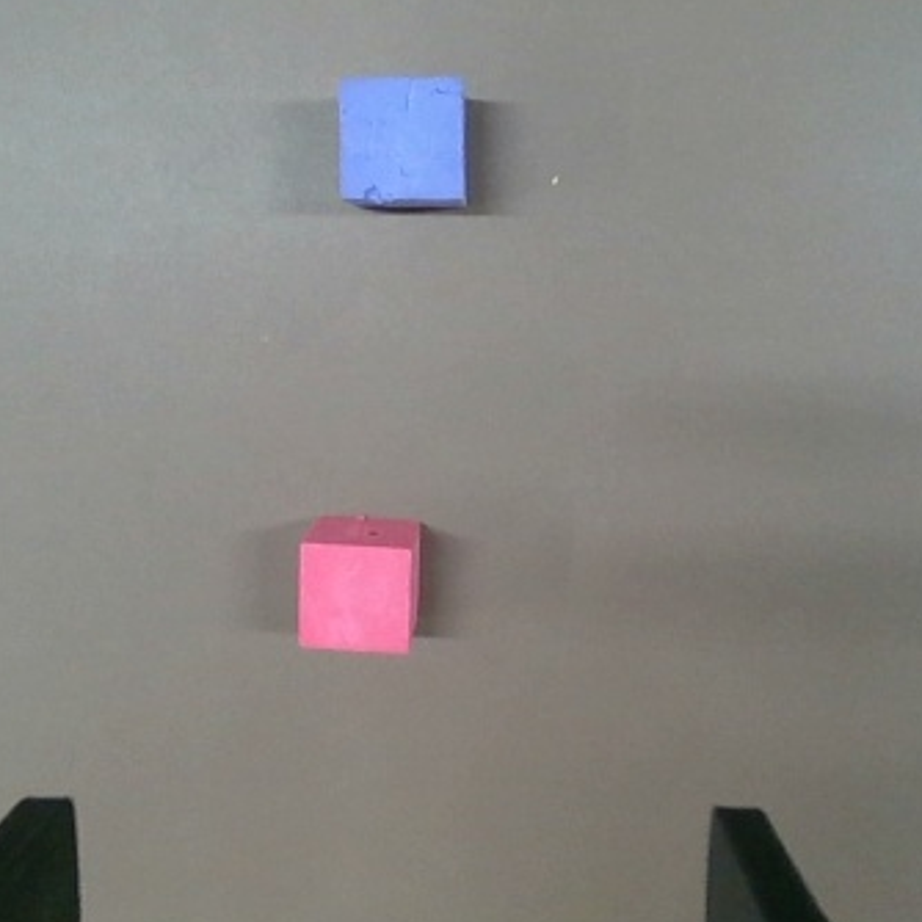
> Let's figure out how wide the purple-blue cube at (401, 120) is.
2.4 inches
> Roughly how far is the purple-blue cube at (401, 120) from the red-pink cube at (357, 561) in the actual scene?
8.9 inches
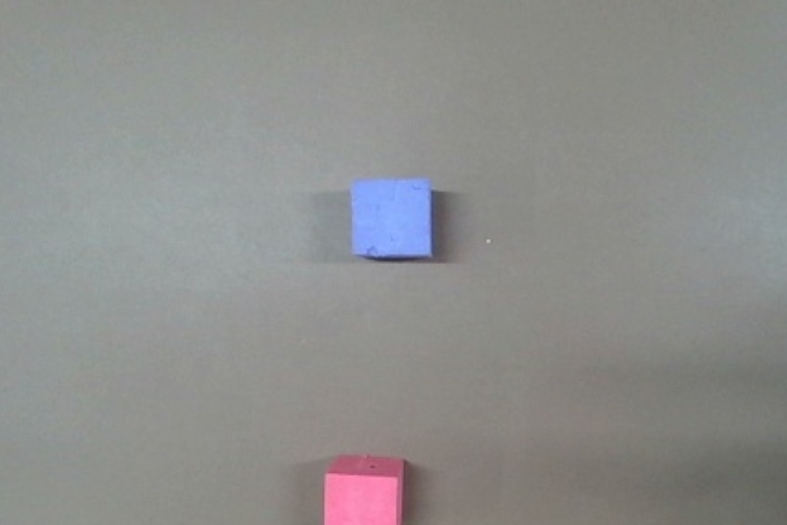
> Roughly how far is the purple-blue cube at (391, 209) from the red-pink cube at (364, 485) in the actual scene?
8.8 inches
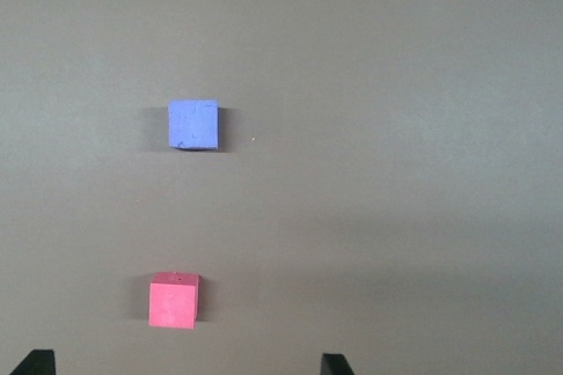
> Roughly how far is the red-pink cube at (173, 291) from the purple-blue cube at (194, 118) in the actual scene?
8.9 inches
